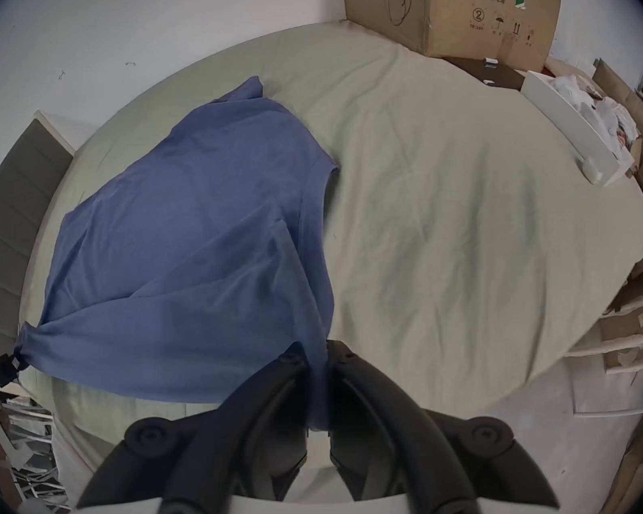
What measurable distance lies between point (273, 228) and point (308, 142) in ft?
0.391

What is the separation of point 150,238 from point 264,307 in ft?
0.602

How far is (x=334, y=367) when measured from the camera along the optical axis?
8.1 centimetres

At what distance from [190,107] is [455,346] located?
0.607 metres

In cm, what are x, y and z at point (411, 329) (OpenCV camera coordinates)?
(7.1, 5.7, 16.5)

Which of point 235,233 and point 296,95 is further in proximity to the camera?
point 296,95

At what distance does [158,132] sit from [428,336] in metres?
0.582

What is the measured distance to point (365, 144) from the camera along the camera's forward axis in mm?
245

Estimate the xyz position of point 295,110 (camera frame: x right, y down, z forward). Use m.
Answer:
(-0.038, -0.218, 0.293)

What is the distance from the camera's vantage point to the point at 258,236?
205 mm

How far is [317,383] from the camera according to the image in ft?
0.279

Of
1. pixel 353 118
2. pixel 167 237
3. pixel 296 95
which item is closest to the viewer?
pixel 167 237

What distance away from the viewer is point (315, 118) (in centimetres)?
27.7

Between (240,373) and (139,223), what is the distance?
0.796 ft

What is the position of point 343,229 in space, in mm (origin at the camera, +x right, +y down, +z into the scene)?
(20, -25, 205)

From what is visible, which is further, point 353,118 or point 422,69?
point 422,69

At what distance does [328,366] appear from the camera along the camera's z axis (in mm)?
84

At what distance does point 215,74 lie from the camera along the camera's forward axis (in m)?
0.453

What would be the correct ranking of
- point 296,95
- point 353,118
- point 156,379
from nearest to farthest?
point 156,379, point 353,118, point 296,95

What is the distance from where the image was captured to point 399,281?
0.594ft

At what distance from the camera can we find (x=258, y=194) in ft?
0.746

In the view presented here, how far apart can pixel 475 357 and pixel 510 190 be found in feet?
0.620

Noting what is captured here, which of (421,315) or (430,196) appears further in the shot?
(430,196)
